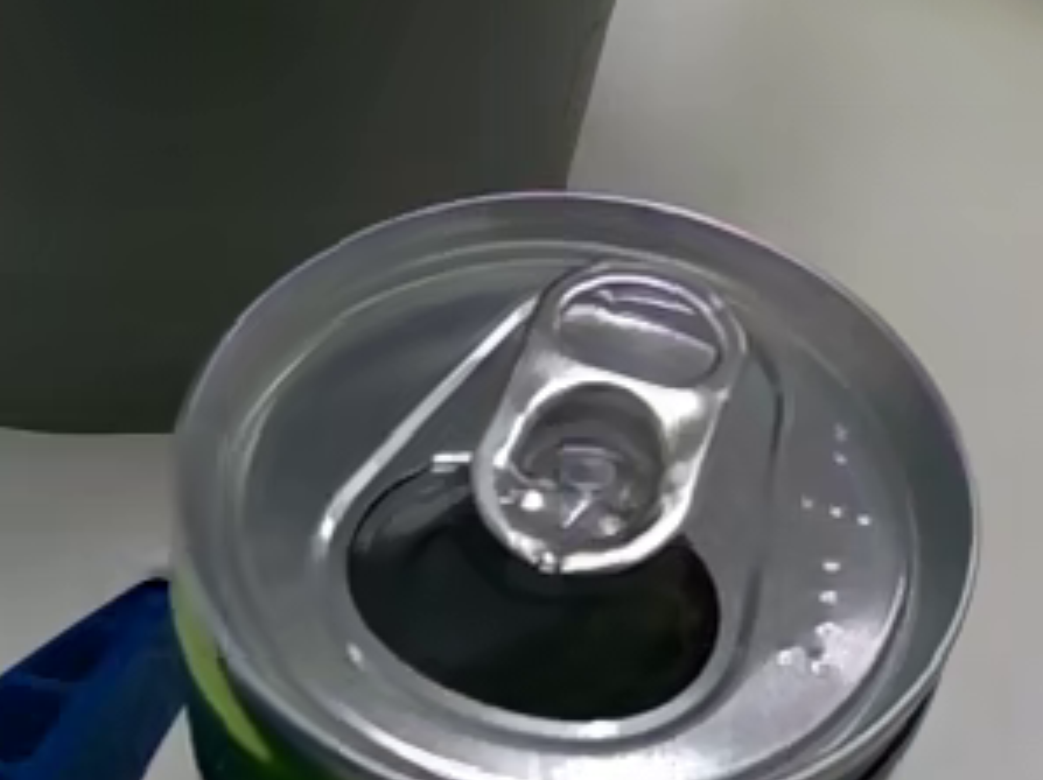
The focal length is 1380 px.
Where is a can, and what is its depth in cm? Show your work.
Position in the image: (540, 666)
Opposite edges: (201, 762), (894, 762)
Size in pixels = 894 − 201 = 693 px
True size ≈ 4.3 cm
Depth = focal length × true size / size in pixels = 1380 × 4.3 / 693 = 8.6 cm
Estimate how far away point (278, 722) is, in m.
0.07
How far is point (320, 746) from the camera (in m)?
0.07
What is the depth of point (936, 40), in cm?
34.4
